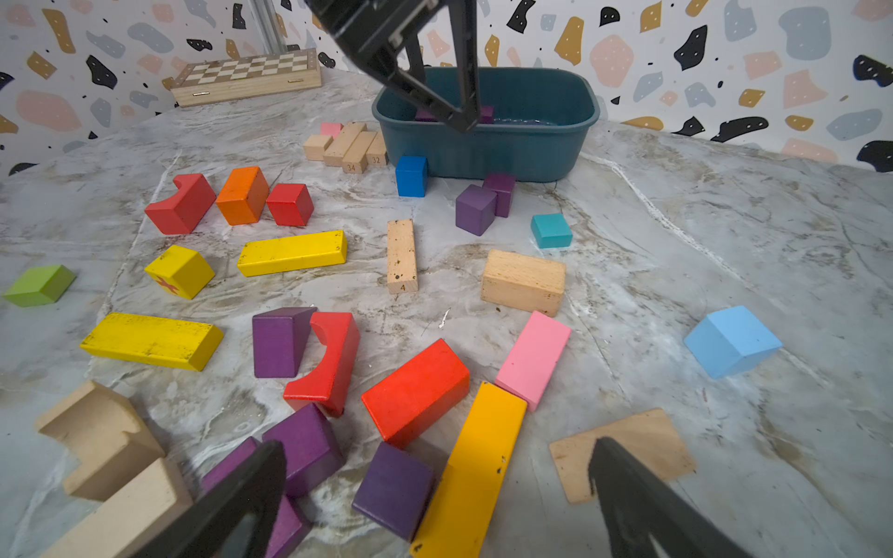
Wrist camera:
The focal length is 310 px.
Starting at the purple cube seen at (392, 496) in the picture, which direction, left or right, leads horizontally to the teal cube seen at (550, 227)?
right
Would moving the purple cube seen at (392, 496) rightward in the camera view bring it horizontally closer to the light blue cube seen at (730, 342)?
yes
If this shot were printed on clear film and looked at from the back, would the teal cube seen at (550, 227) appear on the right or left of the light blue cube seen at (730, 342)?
right
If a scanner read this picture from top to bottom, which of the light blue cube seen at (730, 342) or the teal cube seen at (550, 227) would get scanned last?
the light blue cube
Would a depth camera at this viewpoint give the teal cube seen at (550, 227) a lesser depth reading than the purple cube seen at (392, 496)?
no
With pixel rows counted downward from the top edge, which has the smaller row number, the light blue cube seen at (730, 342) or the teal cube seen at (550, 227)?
the teal cube
